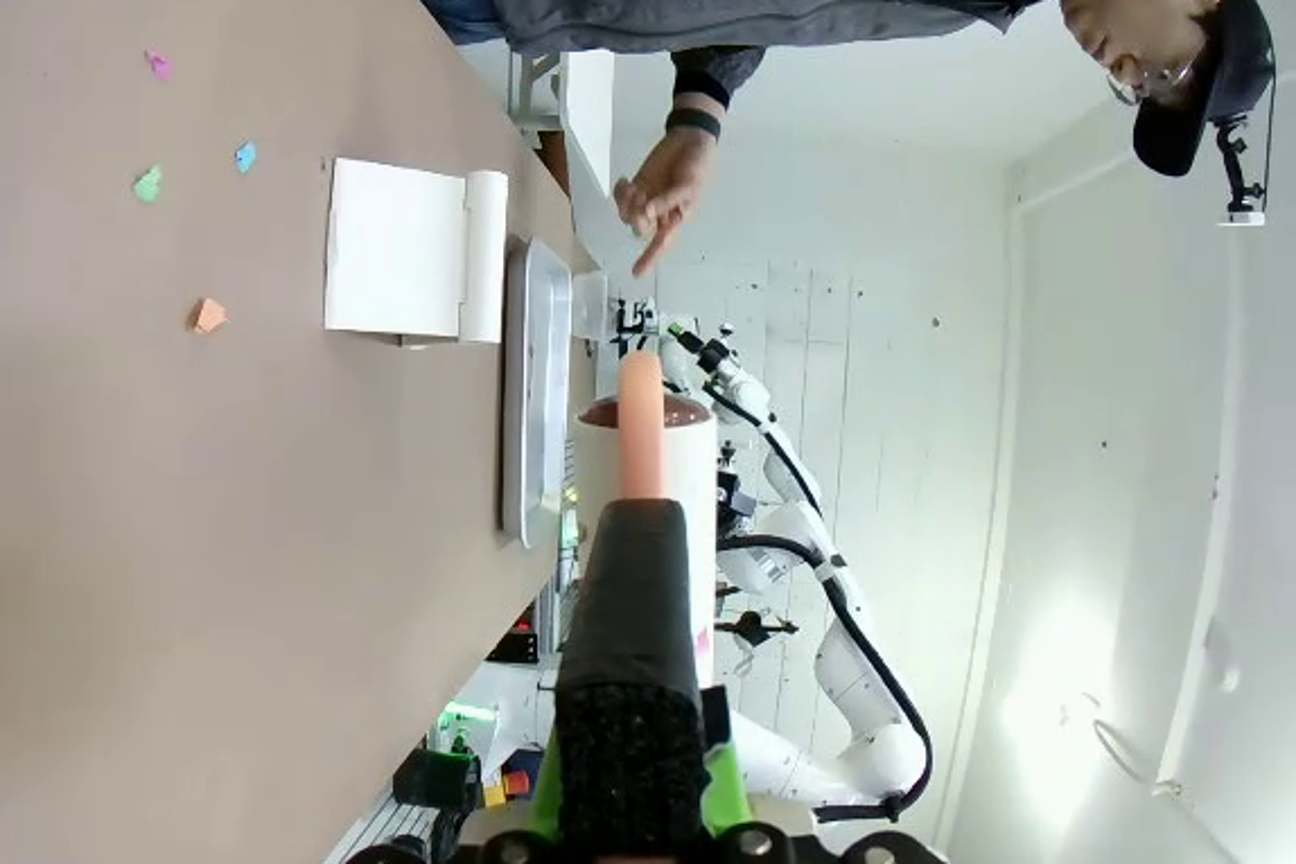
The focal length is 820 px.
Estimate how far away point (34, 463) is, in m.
0.236
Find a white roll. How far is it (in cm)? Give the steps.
Position in the image: (486, 195)
Endpoints: (480, 342), (486, 172)
Apparent span = √((486 - 480)² + (342 - 172)²) = 170 px
Physical span ≈ 10.6 cm
Depth = focal length · physical span / apparent span = 820 · 10.6 / 170 = 51.1 cm
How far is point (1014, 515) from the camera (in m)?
3.482
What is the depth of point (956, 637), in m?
3.737
